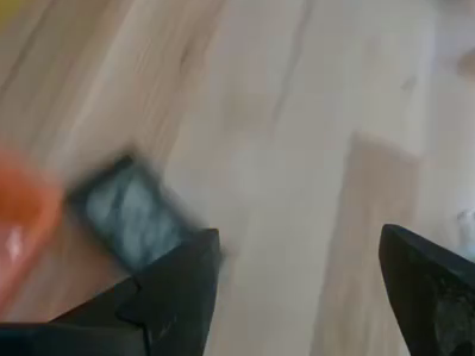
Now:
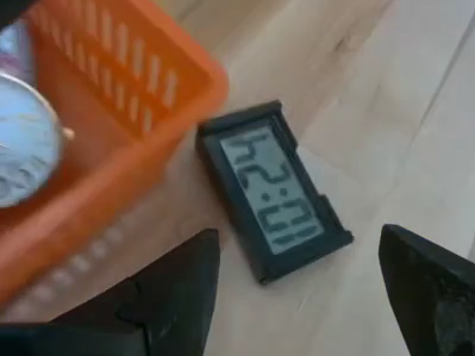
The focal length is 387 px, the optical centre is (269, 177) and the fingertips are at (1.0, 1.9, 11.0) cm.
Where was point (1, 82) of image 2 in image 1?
out of view
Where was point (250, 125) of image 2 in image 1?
[114, 178]
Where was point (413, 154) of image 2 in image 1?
[272, 146]
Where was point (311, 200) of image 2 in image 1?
[183, 225]
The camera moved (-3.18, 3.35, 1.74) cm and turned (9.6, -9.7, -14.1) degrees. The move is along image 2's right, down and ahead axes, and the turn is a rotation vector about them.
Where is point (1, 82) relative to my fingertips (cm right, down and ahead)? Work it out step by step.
In image 1: out of view, so can't triangulate
Estimated depth ~ 11.0 cm
Right of the camera = (x - centre x) * depth / focal length = (1 - 269) * 11.0 / 387 = -7.6 cm
Down from the camera = (y - centre y) * depth / focal length = (82 - 177) * 11.0 / 387 = -2.7 cm
Offset = (right, down, depth) - fingertips = (-7.6, -2.7, 11.0) - (1.0, 1.9, 11.0) = (-8.6, -4.6, 0.0) cm
Would closing now pinch that exact spot? no
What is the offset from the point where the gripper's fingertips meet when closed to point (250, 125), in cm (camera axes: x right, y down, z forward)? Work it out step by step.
In image 1: (114, 178)
Lens distortion: small
With the camera's turn undone = (114, 178) rotated by (-9.6, 9.7, 14.1) degrees = (181, 213)
Disparity in y = 213 - 125 = 88 px
Pixels from centre = 213 - 177 = 36 px
Depth = (focal length * move down - pixels from centre * move ahead) / disparity = (387 * 3.35 - 36 * 1.74) / 88 = (1296.45 - 62.64) / 88 = 1233.81 / 88 = 14.0 cm
Right of the camera = (x - centre x) * depth / focal length = (250 - 269) * 14.0 / 387 = -0.7 cm
Down from the camera = (y - centre y) * depth / focal length = (125 - 177) * 14.0 / 387 = -1.9 cm
Offset = (right, down, depth) - fingertips = (-0.7, -1.9, 14.0) - (1.0, 1.9, 11.0) = (-1.7, -3.8, 3.0) cm
Would closing now pinch that exact spot? no
